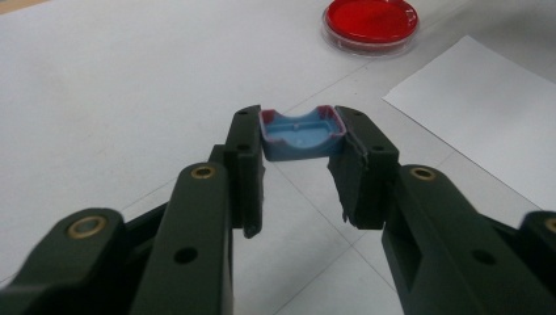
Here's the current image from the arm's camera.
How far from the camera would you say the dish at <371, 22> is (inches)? 9.3 in.
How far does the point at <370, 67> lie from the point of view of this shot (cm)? 22.2 cm.
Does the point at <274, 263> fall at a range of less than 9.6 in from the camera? Yes.
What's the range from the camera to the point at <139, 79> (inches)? 8.8 in.
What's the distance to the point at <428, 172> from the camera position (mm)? 74 mm.
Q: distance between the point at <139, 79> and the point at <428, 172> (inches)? 8.7 in.
